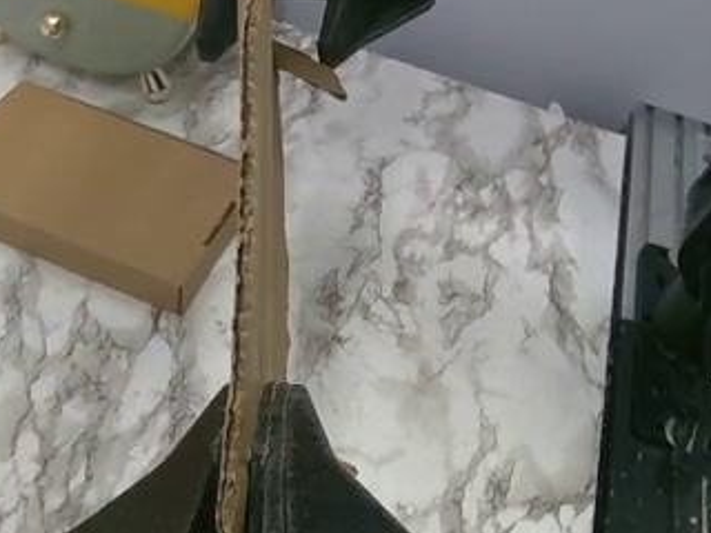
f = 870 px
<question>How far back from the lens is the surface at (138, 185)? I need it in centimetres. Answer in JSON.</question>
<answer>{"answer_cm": 60.9}</answer>
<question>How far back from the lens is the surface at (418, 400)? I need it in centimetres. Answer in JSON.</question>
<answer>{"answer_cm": 57.6}</answer>
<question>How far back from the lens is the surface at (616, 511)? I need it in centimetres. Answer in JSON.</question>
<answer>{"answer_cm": 55.1}</answer>
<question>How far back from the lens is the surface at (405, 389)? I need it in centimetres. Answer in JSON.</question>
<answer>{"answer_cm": 58.0}</answer>
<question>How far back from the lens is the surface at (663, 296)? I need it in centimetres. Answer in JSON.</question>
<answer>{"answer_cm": 65.0}</answer>
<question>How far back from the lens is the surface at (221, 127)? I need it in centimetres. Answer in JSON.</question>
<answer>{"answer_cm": 72.6}</answer>
